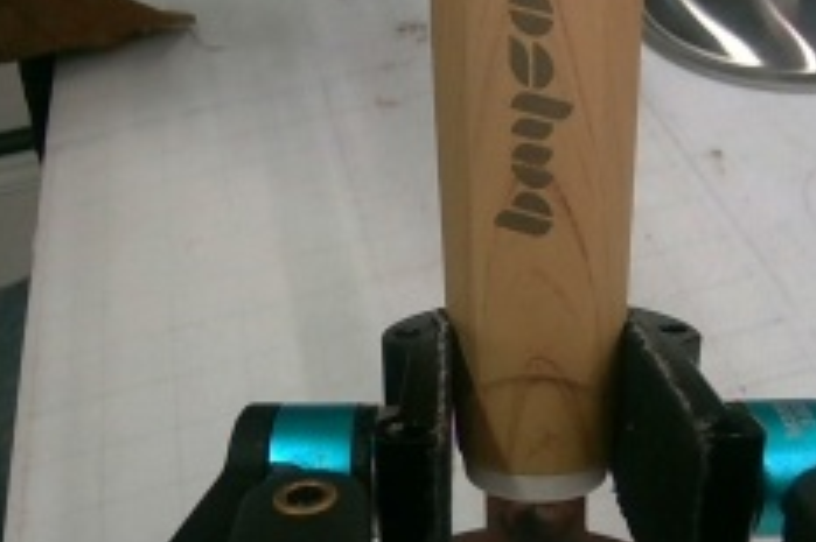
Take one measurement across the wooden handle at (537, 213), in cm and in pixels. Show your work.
True size ≈ 1.9 cm
Opposite edges: (443, 213), (628, 213)
Size in pixels = 628 − 443 = 185 px
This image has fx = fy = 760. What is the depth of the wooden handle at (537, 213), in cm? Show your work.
Depth = focal length × true size ÷ size in pixels = 760 × 1.9 ÷ 185 = 7.8 cm
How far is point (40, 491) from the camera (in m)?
0.223
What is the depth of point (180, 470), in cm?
22.4
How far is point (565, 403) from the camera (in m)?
0.083
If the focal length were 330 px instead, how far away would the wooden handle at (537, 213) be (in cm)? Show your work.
Depth = focal length × true size ÷ size in pixels = 330 × 1.9 ÷ 185 = 3.4 cm
